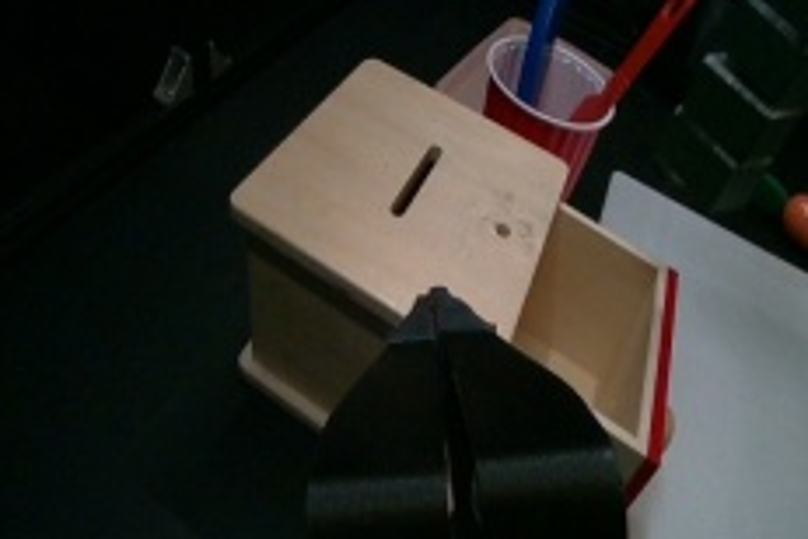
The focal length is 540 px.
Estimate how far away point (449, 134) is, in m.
0.29
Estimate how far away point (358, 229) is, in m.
0.24
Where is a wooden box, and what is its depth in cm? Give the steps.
Pixel: (390, 190)
Opposite edges: (235, 219), (666, 310)
Size in pixels = √((666 - 235)² + (310 - 219)²) = 441 px
Physical size ≈ 20.6 cm
Distance = focal length × physical size / size in pixels = 540 × 20.6 / 441 = 25.2 cm
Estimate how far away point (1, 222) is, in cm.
31.6
